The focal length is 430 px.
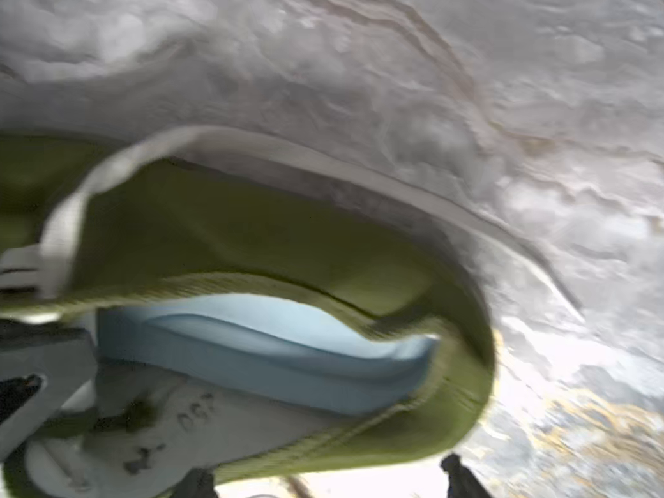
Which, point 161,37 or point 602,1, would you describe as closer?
point 602,1

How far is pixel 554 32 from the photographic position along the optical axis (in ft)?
0.51

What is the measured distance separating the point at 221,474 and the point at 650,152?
0.20 metres

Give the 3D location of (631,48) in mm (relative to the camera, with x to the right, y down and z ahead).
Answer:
(106, -66, 152)

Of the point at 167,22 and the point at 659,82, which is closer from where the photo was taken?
the point at 659,82

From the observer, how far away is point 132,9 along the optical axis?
0.582ft

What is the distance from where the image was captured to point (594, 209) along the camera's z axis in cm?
16.3

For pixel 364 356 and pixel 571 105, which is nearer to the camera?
pixel 571 105

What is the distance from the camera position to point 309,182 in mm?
179

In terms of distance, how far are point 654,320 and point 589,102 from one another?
0.273 ft

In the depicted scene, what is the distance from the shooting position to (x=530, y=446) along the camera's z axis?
186mm

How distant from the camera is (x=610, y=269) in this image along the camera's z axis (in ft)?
0.55

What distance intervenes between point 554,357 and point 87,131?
0.724 feet

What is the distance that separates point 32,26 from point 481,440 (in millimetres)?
258

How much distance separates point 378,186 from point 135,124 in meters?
0.11

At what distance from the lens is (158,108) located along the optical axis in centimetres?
18.4

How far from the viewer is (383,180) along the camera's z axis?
174mm

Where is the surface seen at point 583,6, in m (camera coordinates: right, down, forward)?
(0.089, -0.080, 0.152)

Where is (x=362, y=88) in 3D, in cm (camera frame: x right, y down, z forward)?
(1.2, -5.9, 16.9)

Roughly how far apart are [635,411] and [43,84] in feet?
0.93

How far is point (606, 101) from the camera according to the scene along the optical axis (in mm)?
156
